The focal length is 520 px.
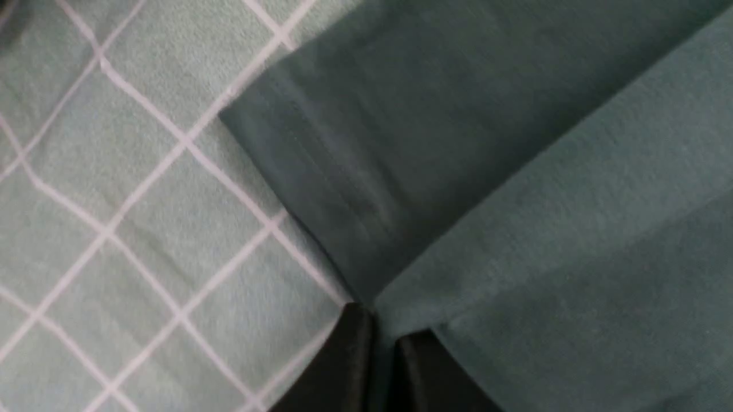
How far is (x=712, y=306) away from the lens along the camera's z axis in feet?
0.513

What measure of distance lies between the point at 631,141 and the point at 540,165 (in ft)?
0.081

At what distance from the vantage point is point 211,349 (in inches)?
7.37

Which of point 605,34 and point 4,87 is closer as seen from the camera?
point 605,34

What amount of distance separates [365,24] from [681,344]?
0.139 m

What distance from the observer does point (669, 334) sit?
160mm

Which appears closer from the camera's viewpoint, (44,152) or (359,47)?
(359,47)

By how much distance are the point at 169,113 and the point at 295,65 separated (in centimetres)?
4.7

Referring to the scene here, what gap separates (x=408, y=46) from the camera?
0.162m

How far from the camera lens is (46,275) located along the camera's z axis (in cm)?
19.5

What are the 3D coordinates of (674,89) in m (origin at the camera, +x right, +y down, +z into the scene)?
(0.081, -0.033, 0.138)

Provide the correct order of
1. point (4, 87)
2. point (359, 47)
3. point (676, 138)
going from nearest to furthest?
point (676, 138) < point (359, 47) < point (4, 87)

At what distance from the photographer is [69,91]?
0.588 feet

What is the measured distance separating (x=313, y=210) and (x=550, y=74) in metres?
0.086

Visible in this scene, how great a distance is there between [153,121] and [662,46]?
0.161 m

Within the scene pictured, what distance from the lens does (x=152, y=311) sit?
0.622 feet

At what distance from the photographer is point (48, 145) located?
0.184 meters

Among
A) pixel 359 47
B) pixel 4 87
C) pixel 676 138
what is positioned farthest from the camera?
pixel 4 87

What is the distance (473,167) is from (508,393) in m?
0.075

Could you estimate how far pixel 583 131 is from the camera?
5.58 inches

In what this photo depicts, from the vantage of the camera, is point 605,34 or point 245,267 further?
point 245,267

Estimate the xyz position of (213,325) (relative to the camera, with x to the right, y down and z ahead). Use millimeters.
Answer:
(-56, 40, 185)

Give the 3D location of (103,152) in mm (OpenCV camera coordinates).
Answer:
(-93, -21, 181)
